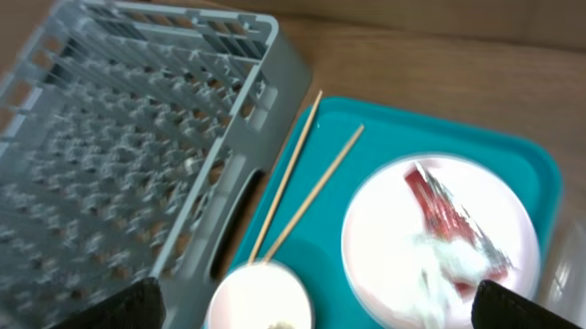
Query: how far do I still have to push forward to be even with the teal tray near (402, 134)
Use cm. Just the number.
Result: 30.4
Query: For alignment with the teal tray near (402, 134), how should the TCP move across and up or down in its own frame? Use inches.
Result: 4.0 to the right and 1.6 down
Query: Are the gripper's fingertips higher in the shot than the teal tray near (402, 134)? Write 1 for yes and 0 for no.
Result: 0
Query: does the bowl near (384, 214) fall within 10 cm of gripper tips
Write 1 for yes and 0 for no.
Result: 0
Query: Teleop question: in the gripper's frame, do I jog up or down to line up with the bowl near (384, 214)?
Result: down
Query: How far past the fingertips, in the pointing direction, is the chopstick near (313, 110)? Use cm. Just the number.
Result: 34.7
